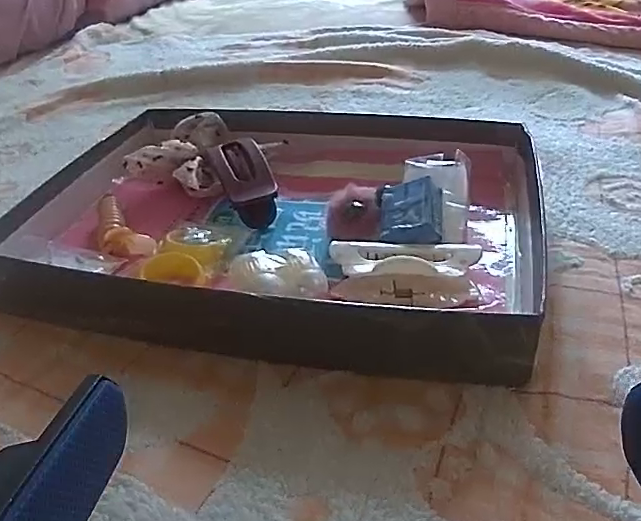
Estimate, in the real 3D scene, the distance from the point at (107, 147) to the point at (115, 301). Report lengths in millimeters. It's about 192 millimeters.
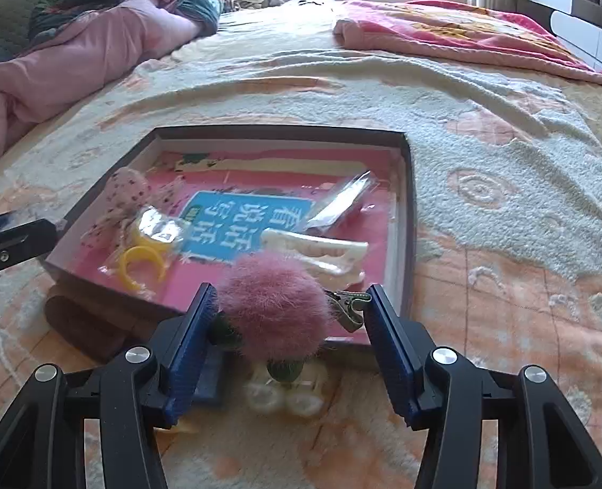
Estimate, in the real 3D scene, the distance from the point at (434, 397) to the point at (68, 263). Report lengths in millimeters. It's about 319 millimeters.
